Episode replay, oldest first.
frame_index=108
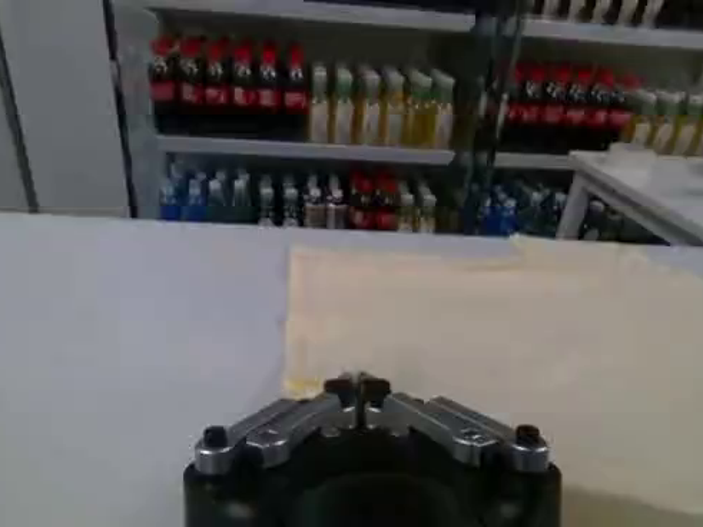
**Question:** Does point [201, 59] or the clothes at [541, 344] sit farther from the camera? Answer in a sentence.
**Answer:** My answer is point [201, 59].

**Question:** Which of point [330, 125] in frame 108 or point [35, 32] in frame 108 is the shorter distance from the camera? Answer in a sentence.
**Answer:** The closer one is point [330, 125] in frame 108.

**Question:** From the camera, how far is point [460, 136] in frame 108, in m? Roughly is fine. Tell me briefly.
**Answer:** Roughly 1.4 m from the viewpoint.

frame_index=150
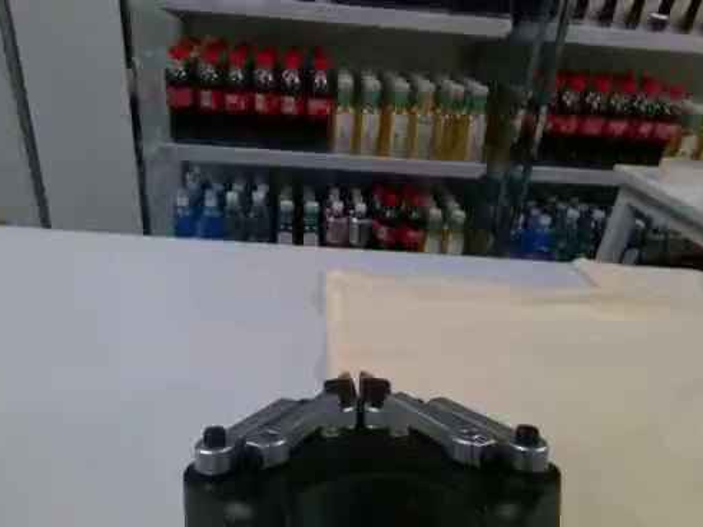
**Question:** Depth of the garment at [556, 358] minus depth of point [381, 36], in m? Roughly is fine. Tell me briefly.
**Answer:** Around -1.0 m, I think.

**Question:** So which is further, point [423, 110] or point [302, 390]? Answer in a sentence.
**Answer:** My answer is point [423, 110].

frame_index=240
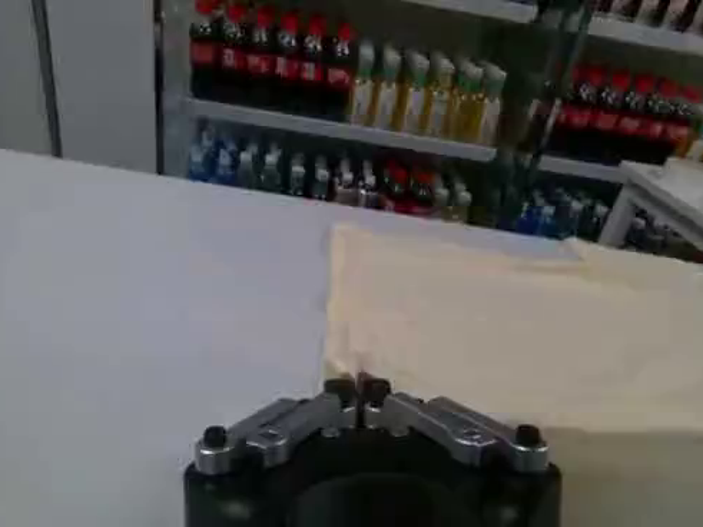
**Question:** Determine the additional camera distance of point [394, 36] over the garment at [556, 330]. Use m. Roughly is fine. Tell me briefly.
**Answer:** Looks like 1.0 m.

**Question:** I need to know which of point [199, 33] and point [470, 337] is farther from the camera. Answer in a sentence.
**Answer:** Point [199, 33] is further.

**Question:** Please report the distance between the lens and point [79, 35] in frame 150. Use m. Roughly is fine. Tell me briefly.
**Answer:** 1.6 m.

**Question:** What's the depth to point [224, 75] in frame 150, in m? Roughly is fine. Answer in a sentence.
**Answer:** Its depth is about 1.2 m.

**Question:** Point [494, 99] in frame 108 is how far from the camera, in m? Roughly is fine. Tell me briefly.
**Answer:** 1.3 m.

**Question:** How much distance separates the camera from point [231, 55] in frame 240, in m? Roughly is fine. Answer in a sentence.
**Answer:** The camera is 1.2 m from point [231, 55] in frame 240.

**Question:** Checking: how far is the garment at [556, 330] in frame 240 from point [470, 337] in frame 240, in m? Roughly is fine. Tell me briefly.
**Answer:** Around 0.1 m.

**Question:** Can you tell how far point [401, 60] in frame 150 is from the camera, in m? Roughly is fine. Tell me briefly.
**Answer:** 1.5 m, roughly.

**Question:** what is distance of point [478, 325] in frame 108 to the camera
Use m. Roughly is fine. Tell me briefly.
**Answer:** Around 0.5 m.

